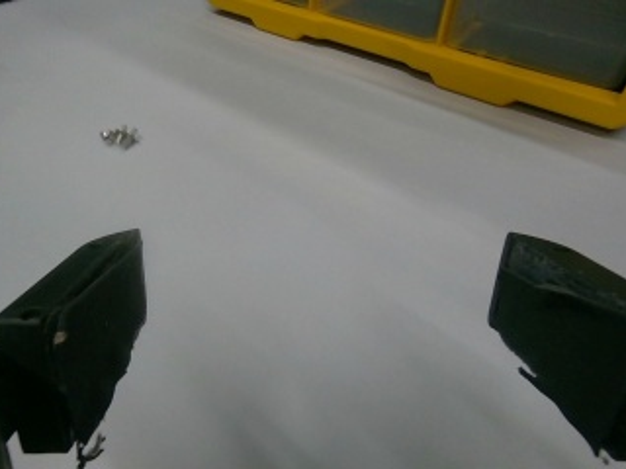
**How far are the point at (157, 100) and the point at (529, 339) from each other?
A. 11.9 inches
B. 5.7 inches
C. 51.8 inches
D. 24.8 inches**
A

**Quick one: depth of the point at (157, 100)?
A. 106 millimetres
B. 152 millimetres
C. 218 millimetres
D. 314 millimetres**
D

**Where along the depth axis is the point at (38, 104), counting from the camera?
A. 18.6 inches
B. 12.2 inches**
B

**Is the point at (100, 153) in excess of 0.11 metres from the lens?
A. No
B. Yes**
B

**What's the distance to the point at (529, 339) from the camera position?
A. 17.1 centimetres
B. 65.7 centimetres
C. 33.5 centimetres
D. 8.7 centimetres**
D

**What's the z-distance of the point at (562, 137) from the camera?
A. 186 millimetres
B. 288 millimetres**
B

